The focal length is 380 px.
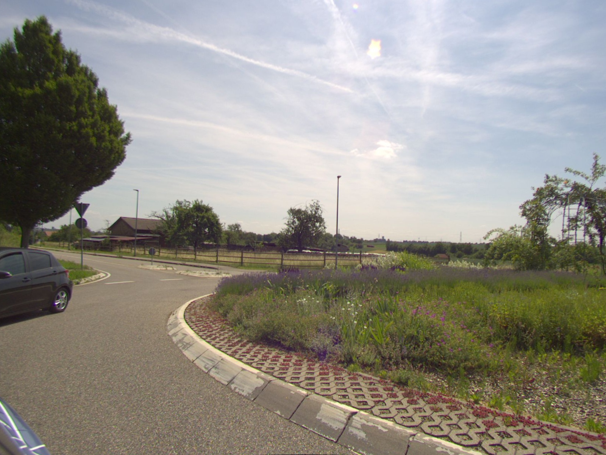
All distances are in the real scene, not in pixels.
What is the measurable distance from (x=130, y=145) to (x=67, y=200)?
4.30 metres

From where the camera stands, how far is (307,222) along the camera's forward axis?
52120 mm

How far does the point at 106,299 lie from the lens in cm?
1145

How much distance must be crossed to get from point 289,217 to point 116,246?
25065 mm

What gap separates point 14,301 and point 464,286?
825 centimetres

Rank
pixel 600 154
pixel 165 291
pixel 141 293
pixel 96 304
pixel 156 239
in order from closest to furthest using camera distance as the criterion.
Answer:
pixel 96 304
pixel 600 154
pixel 141 293
pixel 165 291
pixel 156 239

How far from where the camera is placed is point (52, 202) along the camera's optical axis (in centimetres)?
1650

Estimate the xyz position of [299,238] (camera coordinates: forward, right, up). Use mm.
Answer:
(52886, -531, -1529)

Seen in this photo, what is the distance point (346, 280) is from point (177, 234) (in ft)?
174

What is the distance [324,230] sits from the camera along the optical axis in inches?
2044

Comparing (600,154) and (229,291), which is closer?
(600,154)

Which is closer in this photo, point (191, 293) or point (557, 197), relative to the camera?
point (557, 197)

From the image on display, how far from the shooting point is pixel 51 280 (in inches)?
327

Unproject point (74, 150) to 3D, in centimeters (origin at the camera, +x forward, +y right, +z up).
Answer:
(1605, -966, 316)

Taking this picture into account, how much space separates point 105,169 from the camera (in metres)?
17.9

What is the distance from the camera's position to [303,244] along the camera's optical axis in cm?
5404

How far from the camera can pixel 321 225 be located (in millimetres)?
50949

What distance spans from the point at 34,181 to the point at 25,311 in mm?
10197

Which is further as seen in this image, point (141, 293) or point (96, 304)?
point (141, 293)

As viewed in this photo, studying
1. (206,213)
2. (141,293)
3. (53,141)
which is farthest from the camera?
(206,213)

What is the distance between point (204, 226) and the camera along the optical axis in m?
54.9

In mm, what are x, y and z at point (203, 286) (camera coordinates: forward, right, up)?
(17437, -4603, -2633)

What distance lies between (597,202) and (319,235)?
41991 millimetres
